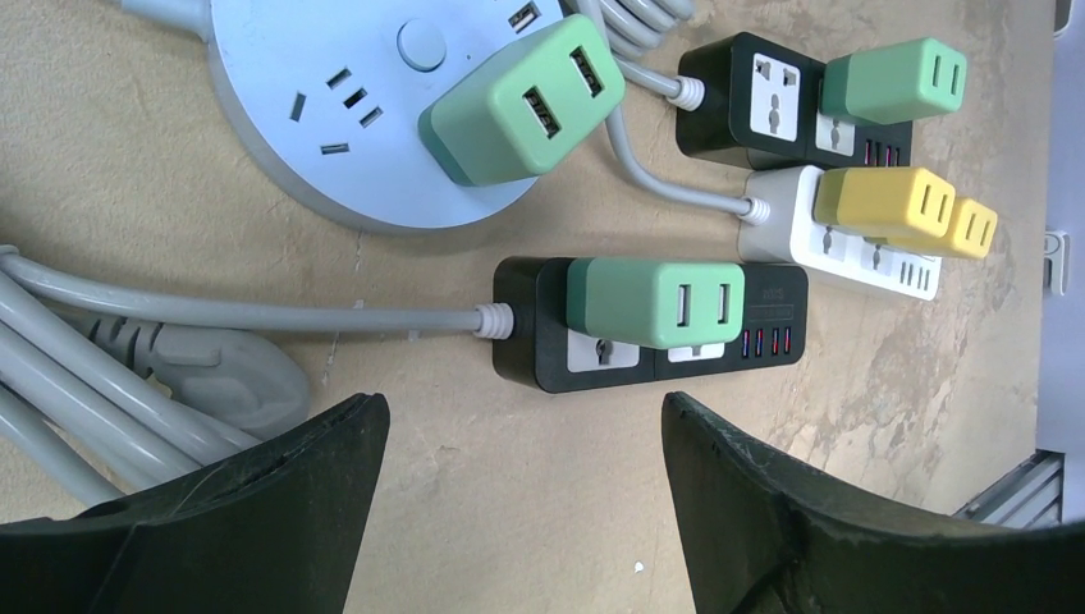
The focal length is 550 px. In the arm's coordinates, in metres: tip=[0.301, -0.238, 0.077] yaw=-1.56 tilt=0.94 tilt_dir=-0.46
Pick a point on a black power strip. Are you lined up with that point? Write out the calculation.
Black power strip: pixel (532, 358)
Spot straight below the gripper: (436, 375)
Offset right in the image: about 0.024 m
Offset up in the image: about 0.008 m
Image right, in the arm's axes = (cos(yaw), sin(yaw)) = (cos(-1.56), sin(-1.56)) = (0.011, -1.000)
Image up, in the arm's axes = (-sin(yaw), cos(yaw)) = (1.000, 0.011)
Move = offset right * image right + offset up * image up = 0.024 * (0.011, -1.000) + 0.008 * (1.000, 0.011) = (0.008, -0.024) m
Target = tip + move = (0.301, -0.238) + (0.008, -0.024) = (0.309, -0.262) m
Length of the move = sqrt(0.008^2 + (-0.024)^2) = 0.025 m
Lined up (within 0.02 m)? 0.025 >= 0.02, so no
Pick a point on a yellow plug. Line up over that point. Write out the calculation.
Yellow plug: pixel (875, 201)
Spot straight below the gripper: (436, 375)
Offset right in the image: about 0.179 m
Offset up in the image: about 0.071 m
Image right, in the arm's axes = (cos(yaw), sin(yaw)) = (cos(-1.56), sin(-1.56)) = (0.011, -1.000)
Image up, in the arm's axes = (-sin(yaw), cos(yaw)) = (1.000, 0.011)
Move = offset right * image right + offset up * image up = 0.179 * (0.011, -1.000) + 0.071 * (1.000, 0.011) = (0.073, -0.178) m
Target = tip + move = (0.301, -0.238) + (0.073, -0.178) = (0.374, -0.416) m
Length of the move = sqrt(0.073^2 + (-0.178)^2) = 0.192 m
Lined up before moving (within 0.02 m)? 0.192 >= 0.02, so no
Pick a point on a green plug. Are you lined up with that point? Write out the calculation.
Green plug: pixel (653, 303)
Spot straight below the gripper: (436, 375)
Offset right in the image: about 0.036 m
Offset up in the image: about 0.027 m
Image right, in the arm's axes = (cos(yaw), sin(yaw)) = (cos(-1.56), sin(-1.56)) = (0.011, -1.000)
Image up, in the arm's axes = (-sin(yaw), cos(yaw)) = (1.000, 0.011)
Move = offset right * image right + offset up * image up = 0.036 * (0.011, -1.000) + 0.027 * (1.000, 0.011) = (0.027, -0.036) m
Target = tip + move = (0.301, -0.238) + (0.027, -0.036) = (0.328, -0.274) m
Length of the move = sqrt(0.027^2 + (-0.036)^2) = 0.045 m
Lined up (within 0.02 m)? 0.045 >= 0.02, so no
